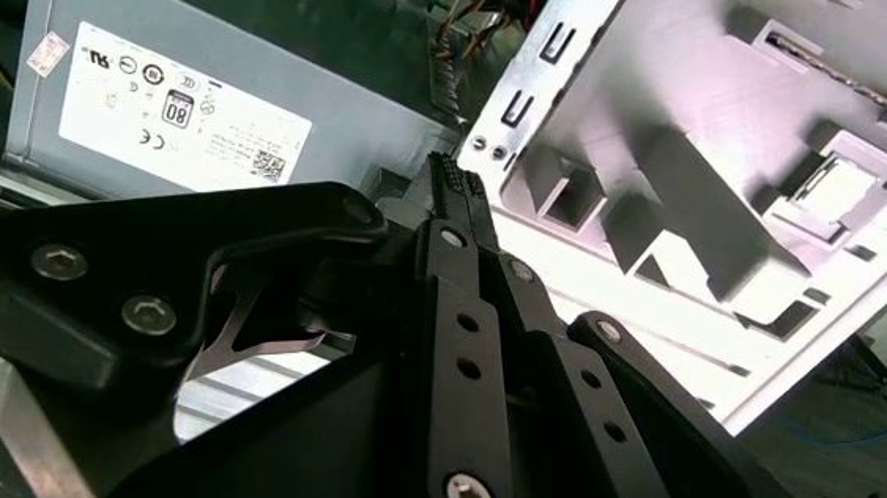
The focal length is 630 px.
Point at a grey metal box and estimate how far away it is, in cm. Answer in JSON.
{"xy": [276, 27], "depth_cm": 20.7}
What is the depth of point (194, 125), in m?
0.208
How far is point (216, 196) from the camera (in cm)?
10.1
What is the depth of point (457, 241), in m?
0.124
